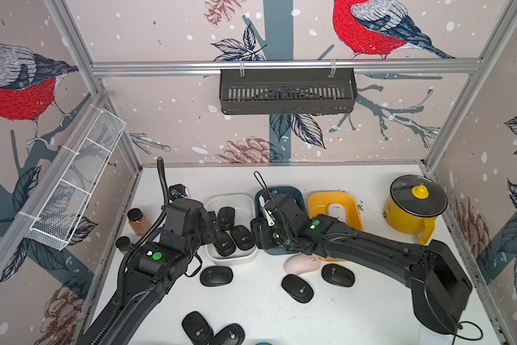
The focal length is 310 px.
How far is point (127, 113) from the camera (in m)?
1.09
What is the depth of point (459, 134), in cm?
110.9
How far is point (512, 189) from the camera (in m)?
0.82
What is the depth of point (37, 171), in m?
0.77
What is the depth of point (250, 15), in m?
0.86
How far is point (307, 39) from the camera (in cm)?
91.3
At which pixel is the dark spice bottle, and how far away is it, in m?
(122, 243), 0.892 m
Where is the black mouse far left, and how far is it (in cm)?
(210, 275), 90.8 cm
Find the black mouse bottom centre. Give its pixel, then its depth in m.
(228, 339), 0.792 m
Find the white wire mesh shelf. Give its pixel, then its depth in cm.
(59, 216), 81.2 cm
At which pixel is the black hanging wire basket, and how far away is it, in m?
(242, 91), 0.957 m
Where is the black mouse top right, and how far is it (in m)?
(338, 275), 0.907 m
